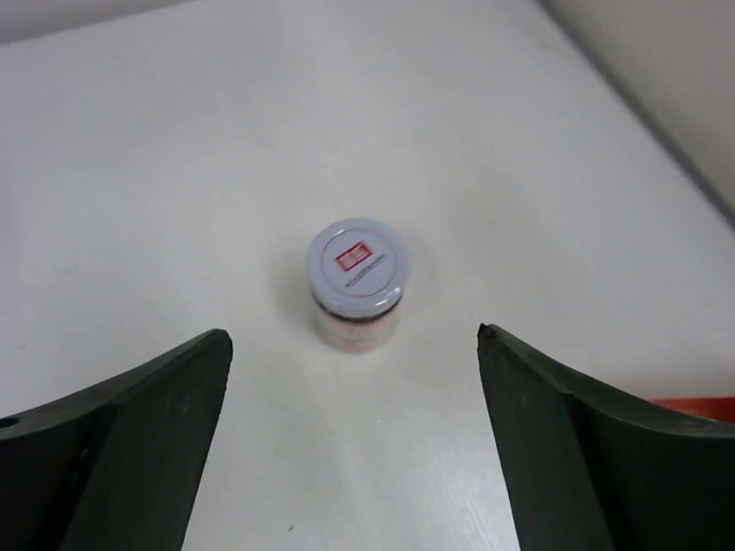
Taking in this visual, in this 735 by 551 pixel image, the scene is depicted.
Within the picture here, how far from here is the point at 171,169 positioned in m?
0.396

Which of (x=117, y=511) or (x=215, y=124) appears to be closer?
(x=117, y=511)

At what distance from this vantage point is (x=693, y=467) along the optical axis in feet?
0.168

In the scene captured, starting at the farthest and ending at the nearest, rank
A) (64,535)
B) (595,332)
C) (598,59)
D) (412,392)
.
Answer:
(598,59) > (595,332) > (412,392) > (64,535)

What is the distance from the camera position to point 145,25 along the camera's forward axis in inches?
18.39

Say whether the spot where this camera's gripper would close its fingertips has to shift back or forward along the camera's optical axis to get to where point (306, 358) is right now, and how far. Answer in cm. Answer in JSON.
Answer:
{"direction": "forward", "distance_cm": 18.6}

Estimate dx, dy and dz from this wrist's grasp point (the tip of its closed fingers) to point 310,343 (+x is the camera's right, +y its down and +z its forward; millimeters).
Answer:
(-39, 29, 191)

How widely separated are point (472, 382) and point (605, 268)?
156 mm

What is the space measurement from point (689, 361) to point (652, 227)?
119 mm

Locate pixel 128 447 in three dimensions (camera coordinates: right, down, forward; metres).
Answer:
(-0.047, 0.033, 0.088)

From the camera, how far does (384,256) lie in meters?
0.267

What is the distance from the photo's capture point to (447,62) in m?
0.466

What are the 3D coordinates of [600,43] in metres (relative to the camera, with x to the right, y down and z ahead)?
(0.249, -0.255, 0.484)

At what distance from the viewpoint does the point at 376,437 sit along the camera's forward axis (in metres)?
0.316

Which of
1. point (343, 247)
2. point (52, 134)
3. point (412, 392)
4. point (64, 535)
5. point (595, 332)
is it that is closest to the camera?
point (64, 535)

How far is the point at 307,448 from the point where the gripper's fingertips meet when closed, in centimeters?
19.2

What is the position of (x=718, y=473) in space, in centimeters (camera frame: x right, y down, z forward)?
(3.8, 2.1, 4.9)

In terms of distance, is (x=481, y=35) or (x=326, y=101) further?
(x=481, y=35)

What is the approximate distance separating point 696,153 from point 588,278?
0.617 feet

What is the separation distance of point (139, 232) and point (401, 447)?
0.267 m

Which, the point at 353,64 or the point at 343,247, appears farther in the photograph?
the point at 353,64

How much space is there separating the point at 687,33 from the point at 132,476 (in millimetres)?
523

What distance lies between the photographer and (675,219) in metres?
0.401

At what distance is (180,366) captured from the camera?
0.367ft

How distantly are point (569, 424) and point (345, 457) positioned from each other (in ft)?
0.827

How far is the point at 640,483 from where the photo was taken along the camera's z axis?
6.1 centimetres

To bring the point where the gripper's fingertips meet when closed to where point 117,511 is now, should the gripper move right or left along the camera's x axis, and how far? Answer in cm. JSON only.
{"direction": "left", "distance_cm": 4.2}
